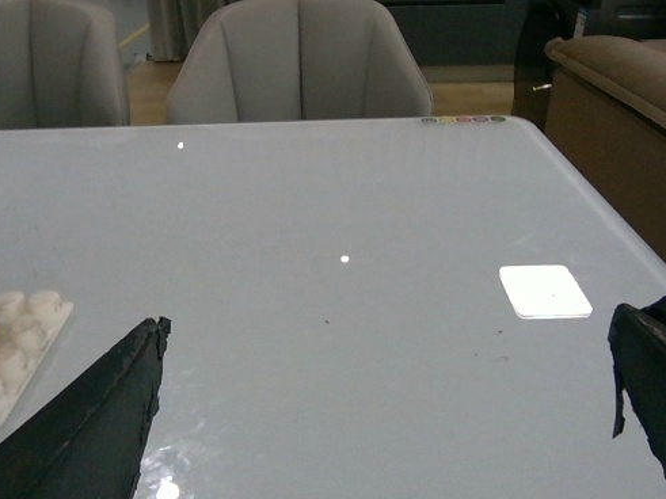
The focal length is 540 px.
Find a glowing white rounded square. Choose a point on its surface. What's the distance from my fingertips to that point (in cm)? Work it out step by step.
Where the fingertips would meet: at (361, 323), depth ≈ 10.0 cm
Glowing white rounded square: at (543, 290), depth ≈ 52.0 cm
Ahead = object depth - fingertip depth = 52.0 - 10.0 = 42.0 cm
Right of the fingertips ≈ 20.8 cm
Down from the fingertips ≈ 6.4 cm
Straight-line distance = sqrt(ahead^2 + right^2 + down^2) = sqrt(42.0^2 + 20.8^2 + 6.4^2) = 47.3 cm
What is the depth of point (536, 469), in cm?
35.8
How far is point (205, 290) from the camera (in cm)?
52.9
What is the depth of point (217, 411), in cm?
40.1
